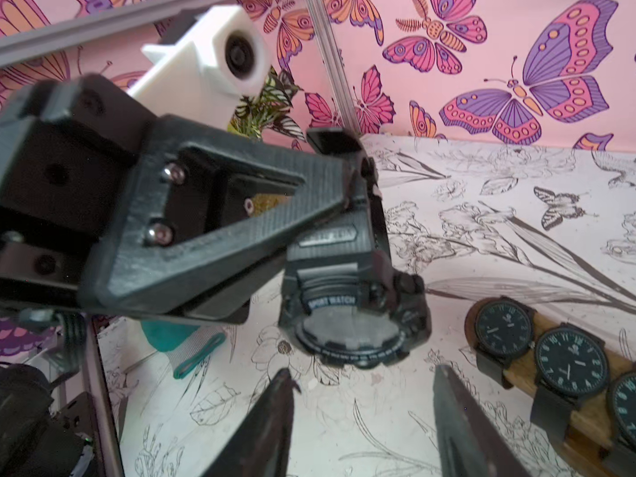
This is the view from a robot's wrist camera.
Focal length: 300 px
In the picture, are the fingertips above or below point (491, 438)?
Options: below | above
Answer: above
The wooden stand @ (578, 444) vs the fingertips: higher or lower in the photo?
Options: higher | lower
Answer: lower
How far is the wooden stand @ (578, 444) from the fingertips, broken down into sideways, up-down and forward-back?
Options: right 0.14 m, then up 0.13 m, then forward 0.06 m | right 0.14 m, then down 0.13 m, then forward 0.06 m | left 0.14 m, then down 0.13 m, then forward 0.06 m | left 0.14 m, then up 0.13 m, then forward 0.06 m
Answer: right 0.14 m, then down 0.13 m, then forward 0.06 m
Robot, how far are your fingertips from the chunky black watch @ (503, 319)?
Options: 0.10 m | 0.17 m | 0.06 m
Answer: 0.17 m
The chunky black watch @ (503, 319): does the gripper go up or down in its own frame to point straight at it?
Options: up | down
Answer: down
